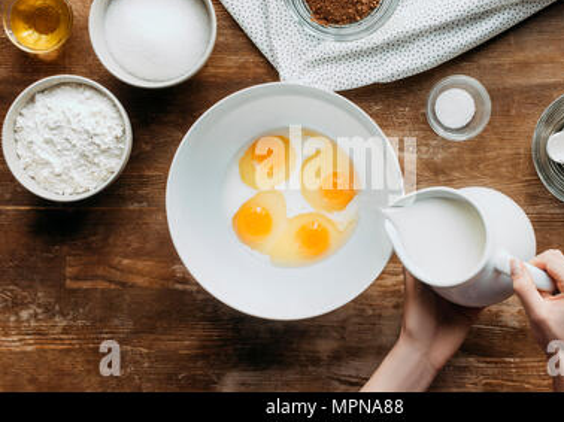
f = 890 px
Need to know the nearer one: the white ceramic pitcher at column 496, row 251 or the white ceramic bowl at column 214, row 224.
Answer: The white ceramic pitcher
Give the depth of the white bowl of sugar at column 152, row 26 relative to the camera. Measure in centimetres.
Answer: 91.1 centimetres
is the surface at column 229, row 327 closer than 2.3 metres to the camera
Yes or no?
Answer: Yes
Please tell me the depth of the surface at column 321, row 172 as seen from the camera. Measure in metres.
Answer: 0.942 metres
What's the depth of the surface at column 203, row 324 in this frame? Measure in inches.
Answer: 37.6 inches
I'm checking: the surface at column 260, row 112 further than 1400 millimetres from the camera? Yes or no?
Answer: No
